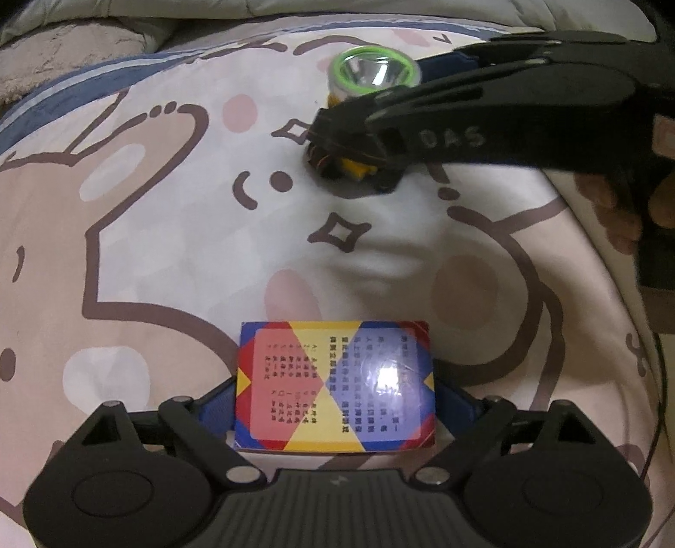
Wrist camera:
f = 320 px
how about the spot at pixel x=436, y=172, is it farther than 10 centimetres from the camera
Answer in JSON. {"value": true}
distance from camera to the spot at pixel x=554, y=395? Answer in centimetres. Answer in JSON. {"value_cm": 14.2}
The spot at pixel x=506, y=335 from the spot at pixel x=533, y=307, distance? Answer in centimetres. Answer in JSON. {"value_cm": 2.9}
In terms of distance from the camera, does the spot at pixel x=314, y=54 exceed the spot at pixel x=533, y=307? Answer in JSON. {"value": true}
